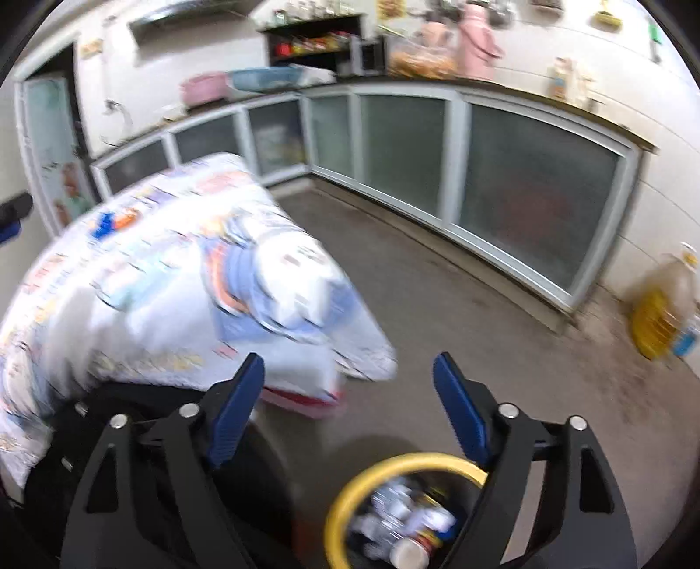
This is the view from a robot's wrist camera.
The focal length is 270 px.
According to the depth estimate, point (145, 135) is 98.3 cm from the camera.
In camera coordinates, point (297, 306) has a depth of 34.2 cm.
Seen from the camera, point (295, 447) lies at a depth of 59.4 cm.
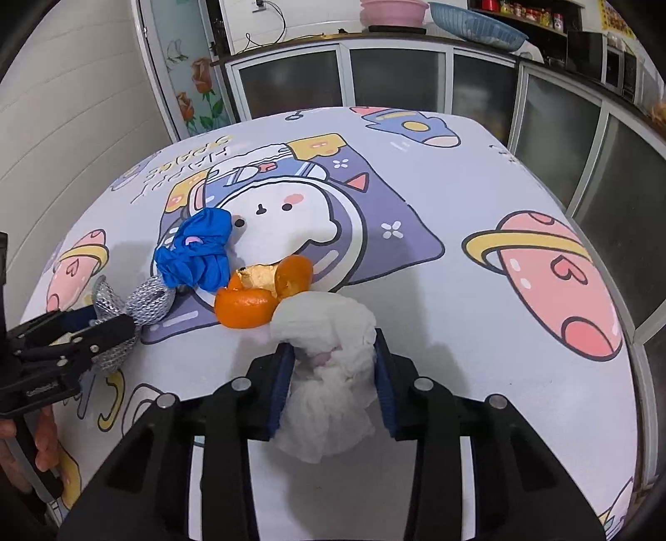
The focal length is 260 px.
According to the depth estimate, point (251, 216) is 22.5 cm from the camera.
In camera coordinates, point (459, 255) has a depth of 17.2 cm.
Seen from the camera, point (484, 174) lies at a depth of 24.0 cm.
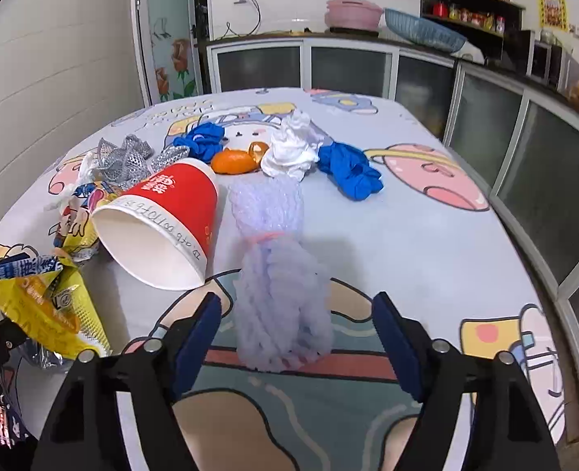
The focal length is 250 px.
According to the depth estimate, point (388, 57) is 97.2 cm from the camera.
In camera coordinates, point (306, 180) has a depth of 25.0 cm.
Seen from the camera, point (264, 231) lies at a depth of 15.7 cm.
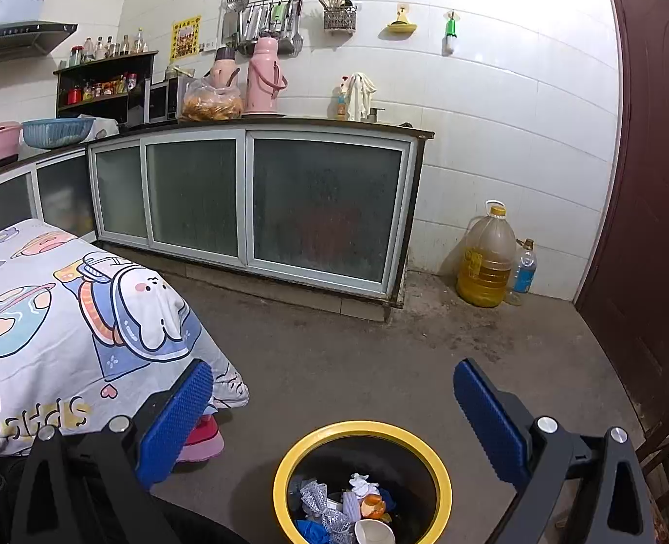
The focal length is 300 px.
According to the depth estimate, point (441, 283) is 153.2 cm from the camera.
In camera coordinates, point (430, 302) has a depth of 135.5 cm.
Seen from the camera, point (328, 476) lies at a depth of 49.1 cm.
